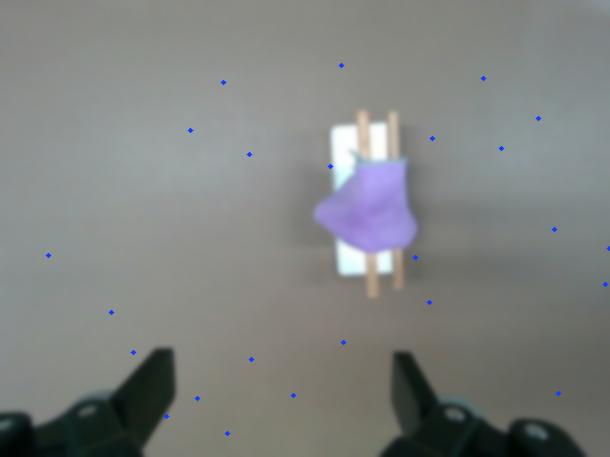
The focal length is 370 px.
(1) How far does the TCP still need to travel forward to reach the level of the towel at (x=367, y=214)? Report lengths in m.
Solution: The forward distance from the fingertips along the gripper's axis to the towel at (x=367, y=214) is 0.308 m.
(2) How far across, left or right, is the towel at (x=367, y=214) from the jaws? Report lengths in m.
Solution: The horizontal offset in the image from the tool tip to the towel at (x=367, y=214) is 0.085 m to the right.
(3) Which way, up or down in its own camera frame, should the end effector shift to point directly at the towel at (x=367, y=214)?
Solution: Judging by the wrist camera, the tool tip reaches alignment with the towel at (x=367, y=214) by moving up.
